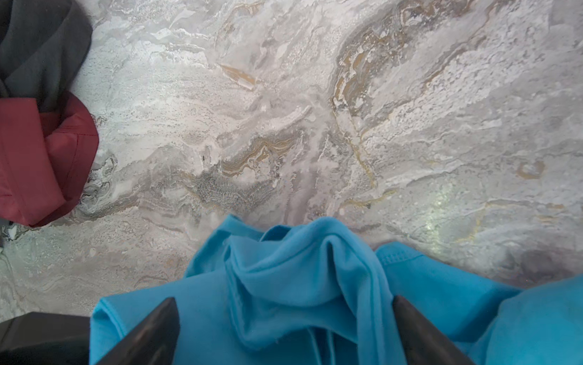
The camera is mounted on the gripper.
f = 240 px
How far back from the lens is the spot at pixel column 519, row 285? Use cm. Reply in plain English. The spot at pixel column 519, row 285 lies at roughly 16.2 centimeters from the camera.
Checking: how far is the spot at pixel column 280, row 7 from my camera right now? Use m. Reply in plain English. The estimated depth of the spot at pixel column 280, row 7 from the camera is 0.231 meters.
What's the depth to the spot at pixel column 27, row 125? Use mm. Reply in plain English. The spot at pixel column 27, row 125 lies at roughly 248 millimeters from the camera.
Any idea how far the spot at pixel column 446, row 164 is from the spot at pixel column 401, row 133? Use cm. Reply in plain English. The distance from the spot at pixel column 446, row 164 to the spot at pixel column 401, row 133 is 3.7 centimeters.
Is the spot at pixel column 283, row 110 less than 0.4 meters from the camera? Yes.
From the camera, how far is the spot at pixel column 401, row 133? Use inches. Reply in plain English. Relative to the camera, the spot at pixel column 401, row 133 sits at a depth of 7.5 inches.
